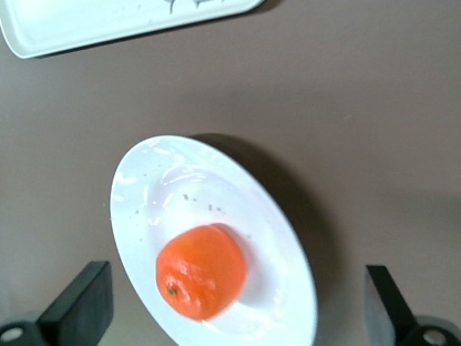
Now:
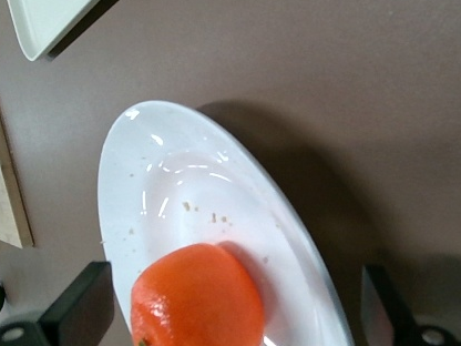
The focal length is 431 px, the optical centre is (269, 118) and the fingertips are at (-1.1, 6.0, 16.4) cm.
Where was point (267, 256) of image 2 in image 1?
[250, 234]
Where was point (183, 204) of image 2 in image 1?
[183, 195]
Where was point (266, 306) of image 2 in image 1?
[246, 264]
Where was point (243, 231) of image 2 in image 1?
[233, 217]
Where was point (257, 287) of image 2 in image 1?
[241, 253]
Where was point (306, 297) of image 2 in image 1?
[279, 260]
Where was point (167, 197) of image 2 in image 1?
[171, 193]
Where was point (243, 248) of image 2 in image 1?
[232, 228]
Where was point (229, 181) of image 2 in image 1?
[225, 185]
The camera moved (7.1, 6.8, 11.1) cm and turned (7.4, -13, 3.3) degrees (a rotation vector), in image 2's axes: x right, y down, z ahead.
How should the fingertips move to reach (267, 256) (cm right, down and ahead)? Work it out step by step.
Same point in image 1: (250, 234)
Lens distortion: small
Corrected for the turn = (250, 234) rotated by (-7.4, 13, -3.3) degrees = (359, 297)
Parallax in x = 359 - 267 = 92 px
Pixels from centre = 359 - 269 = 90 px
Depth = (focal length * move right - pixels from centre * move ahead) / parallax = (431 * 7.1 - 90 * 11.1) / 92 = (3060.1 - 999) / 92 = 2061.1 / 92 = 22.4 cm
Right of the camera = (x - centre x) * depth / focal length = (267 - 269) * 22.4 / 431 = -0.1 cm
Down from the camera = (y - centre y) * depth / focal length = (256 - 118) * 22.4 / 431 = 7.2 cm
From the fingertips = (right, down, depth) - fingertips = (-0.1, 7.2, 22.4) - (-1.1, 6.0, 16.4) = (1.0, 1.2, 6.0) cm
Between the fingers? no
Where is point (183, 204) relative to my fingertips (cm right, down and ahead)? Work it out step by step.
Same point in image 1: (183, 195)
Lens distortion: small
Corrected for the turn = (183, 195) rotated by (-7.4, 13, -3.3) degrees = (287, 254)
Parallax in x = 287 - 183 = 104 px
Pixels from centre = 287 - 269 = 18 px
Depth = (focal length * move right - pixels from centre * move ahead) / parallax = (431 * 7.1 - 18 * 11.1) / 104 = (3060.1 - 199.8) / 104 = 2860.3 / 104 = 27.5 cm
Right of the camera = (x - centre x) * depth / focal length = (183 - 269) * 27.5 / 431 = -5.5 cm
Down from the camera = (y - centre y) * depth / focal length = (204 - 118) * 27.5 / 431 = 5.5 cm
From the fingertips = (right, down, depth) - fingertips = (-5.5, 5.5, 27.5) - (-1.1, 6.0, 16.4) = (-4.4, -0.5, 11.1) cm
Between the fingers? no
